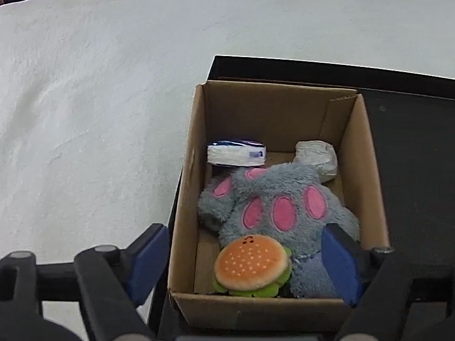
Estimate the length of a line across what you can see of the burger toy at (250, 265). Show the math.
Actual span ~ 5.7 cm
Opposite edges: (214, 264), (291, 267)
Apparent span = sqrt((291 - 214)**2 + (267 - 264)**2) = 77 px
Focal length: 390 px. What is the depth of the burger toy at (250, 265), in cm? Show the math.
Depth = focal length * actual span / apparent span = 390 * 5.7 / 77 = 28.9 cm
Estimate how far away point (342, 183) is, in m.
0.378
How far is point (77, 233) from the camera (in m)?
0.361
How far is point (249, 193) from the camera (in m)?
0.314
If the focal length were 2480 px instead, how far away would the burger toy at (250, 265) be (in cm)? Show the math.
Depth = focal length * actual span / apparent span = 2480 * 5.7 / 77 = 183.6 cm
